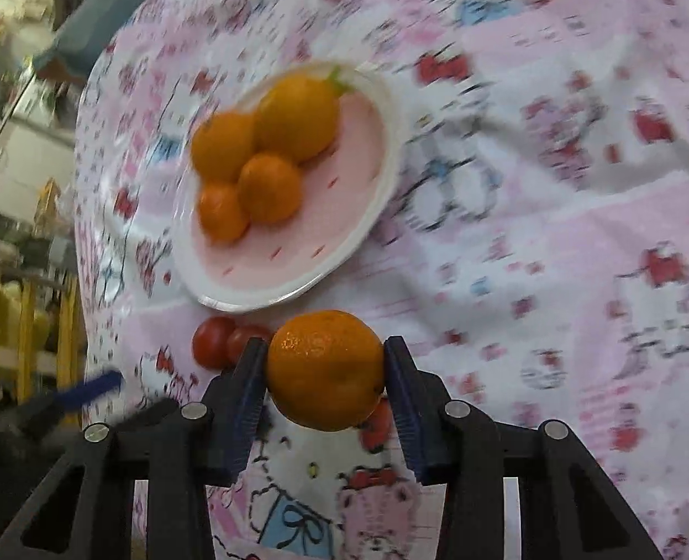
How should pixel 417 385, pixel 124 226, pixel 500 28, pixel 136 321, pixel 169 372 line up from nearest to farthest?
pixel 417 385 < pixel 500 28 < pixel 169 372 < pixel 136 321 < pixel 124 226

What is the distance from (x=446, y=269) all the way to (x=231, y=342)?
129 millimetres

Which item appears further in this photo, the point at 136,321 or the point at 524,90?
the point at 136,321

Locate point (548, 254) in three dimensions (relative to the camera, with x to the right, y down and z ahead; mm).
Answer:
(97, -11, 141)

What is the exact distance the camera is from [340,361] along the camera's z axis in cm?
10.7

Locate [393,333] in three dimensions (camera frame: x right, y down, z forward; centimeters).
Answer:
(2.4, 2.7, 16.9)

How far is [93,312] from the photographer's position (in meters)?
0.290

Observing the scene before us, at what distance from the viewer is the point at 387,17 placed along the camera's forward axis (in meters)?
0.218

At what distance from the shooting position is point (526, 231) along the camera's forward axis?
0.489ft

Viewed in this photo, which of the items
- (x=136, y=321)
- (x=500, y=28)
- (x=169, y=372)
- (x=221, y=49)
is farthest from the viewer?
(x=221, y=49)

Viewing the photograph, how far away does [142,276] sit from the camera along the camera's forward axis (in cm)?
26.9

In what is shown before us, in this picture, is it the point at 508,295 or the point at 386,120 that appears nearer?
the point at 508,295

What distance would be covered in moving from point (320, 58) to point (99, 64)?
397 mm

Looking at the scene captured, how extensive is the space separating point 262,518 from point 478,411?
6.53 inches

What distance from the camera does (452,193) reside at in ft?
0.546

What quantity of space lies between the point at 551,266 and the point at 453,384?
0.072 metres

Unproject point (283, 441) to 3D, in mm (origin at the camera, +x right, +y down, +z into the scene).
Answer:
(-35, 96, 184)

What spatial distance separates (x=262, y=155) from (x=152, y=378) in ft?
0.632

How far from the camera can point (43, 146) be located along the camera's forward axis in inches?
62.96

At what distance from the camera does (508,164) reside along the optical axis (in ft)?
0.511

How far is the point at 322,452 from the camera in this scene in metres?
0.169

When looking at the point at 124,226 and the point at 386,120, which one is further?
the point at 124,226

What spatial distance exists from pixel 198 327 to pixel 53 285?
4.797 ft
